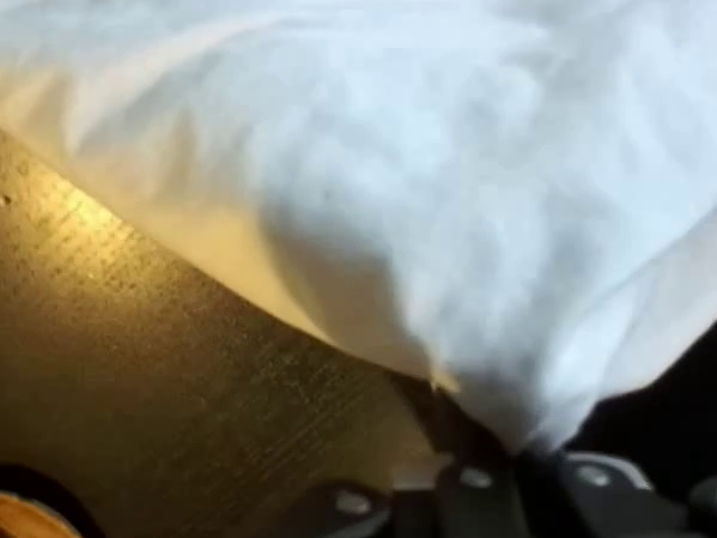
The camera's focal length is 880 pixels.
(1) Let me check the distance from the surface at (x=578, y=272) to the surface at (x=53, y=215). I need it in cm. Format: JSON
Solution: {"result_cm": 23.1}
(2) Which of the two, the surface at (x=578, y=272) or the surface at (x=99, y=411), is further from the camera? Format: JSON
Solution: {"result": "surface at (x=99, y=411)"}
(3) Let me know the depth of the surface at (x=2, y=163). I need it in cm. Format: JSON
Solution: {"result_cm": 30.8}
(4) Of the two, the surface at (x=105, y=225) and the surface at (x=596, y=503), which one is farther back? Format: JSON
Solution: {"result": "surface at (x=105, y=225)"}
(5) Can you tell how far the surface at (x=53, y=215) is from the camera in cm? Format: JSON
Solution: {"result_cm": 31.7}
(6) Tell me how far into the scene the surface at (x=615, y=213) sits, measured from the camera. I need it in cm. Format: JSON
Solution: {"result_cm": 14.2}
